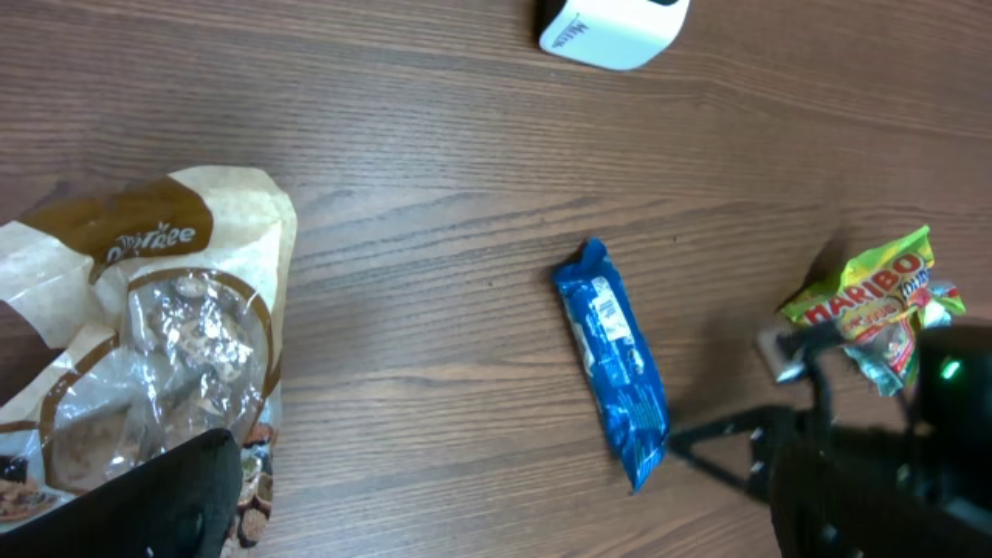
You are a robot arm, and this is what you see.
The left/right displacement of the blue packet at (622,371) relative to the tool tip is 9.3 cm right.
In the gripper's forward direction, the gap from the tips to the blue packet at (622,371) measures 23.5 cm.
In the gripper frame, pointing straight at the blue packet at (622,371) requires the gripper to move down.
